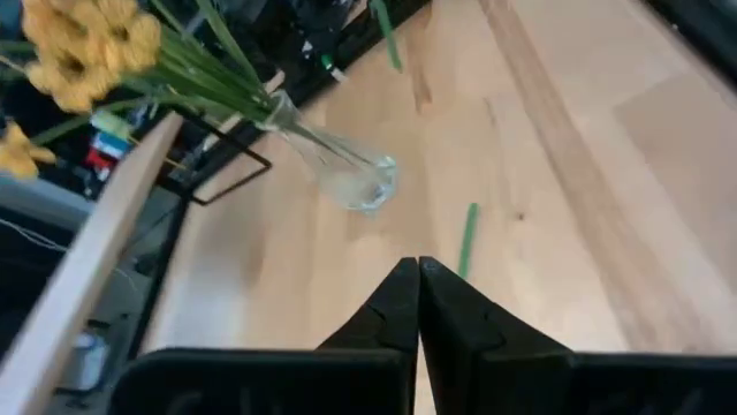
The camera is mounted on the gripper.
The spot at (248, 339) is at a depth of 394 mm.
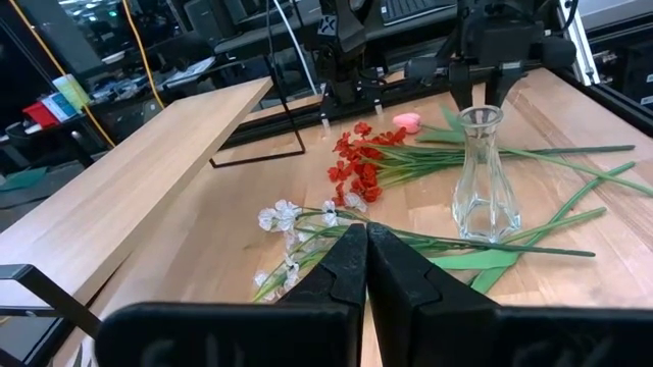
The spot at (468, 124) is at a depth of 281 mm.
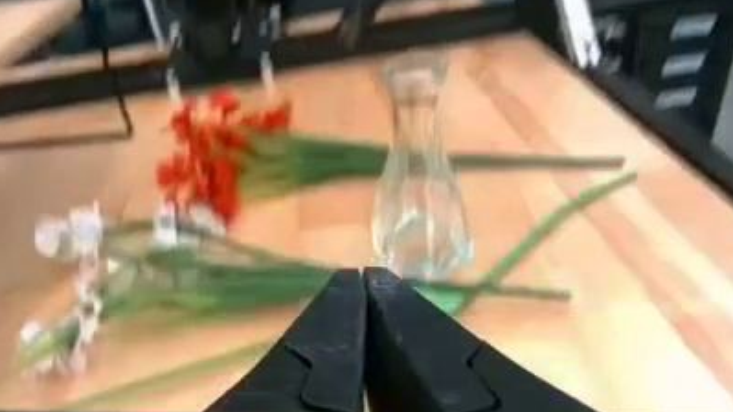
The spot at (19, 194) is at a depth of 503 mm.
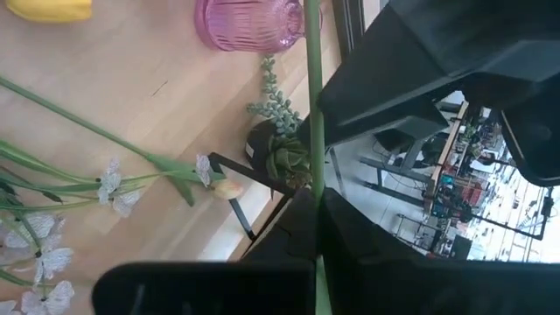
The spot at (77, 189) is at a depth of 235 mm.
